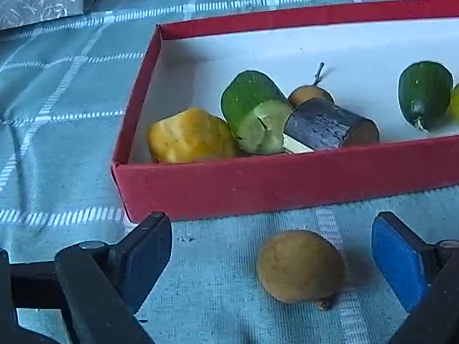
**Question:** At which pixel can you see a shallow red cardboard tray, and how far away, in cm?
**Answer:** [378, 178], 20 cm

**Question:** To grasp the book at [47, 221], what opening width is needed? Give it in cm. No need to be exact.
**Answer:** I don't see a book.

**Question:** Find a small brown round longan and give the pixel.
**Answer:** [300, 266]

